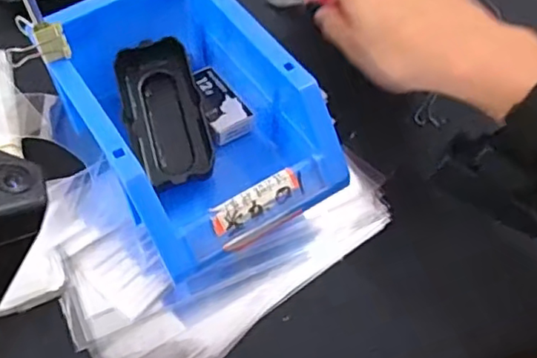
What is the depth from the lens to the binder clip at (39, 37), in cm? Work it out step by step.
Edges: (7, 50), (71, 50)
Actual size across the line of sight ≈ 3.8 cm
Size in pixels = 71 − 7 = 64 px
Focal length ≈ 580 px
Depth = focal length × actual size / size in pixels = 580 × 3.8 / 64 = 34.4 cm
